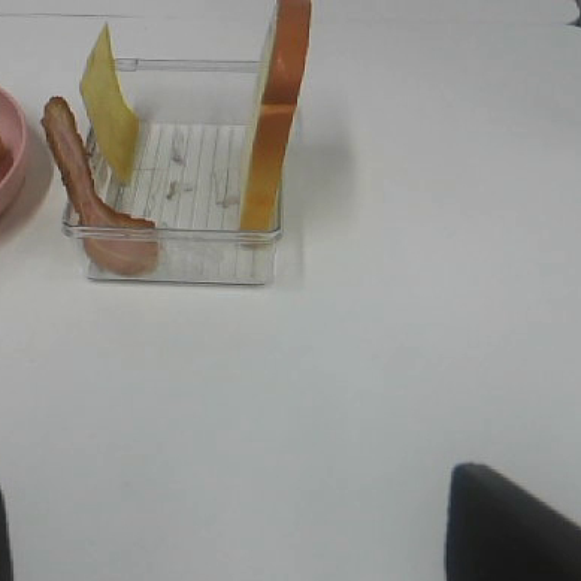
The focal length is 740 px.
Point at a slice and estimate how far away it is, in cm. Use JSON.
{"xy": [287, 38], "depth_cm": 41.1}
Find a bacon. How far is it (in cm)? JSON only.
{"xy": [129, 257], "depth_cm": 46.5}
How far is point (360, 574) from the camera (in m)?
0.355
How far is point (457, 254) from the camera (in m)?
0.490
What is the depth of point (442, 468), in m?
0.389
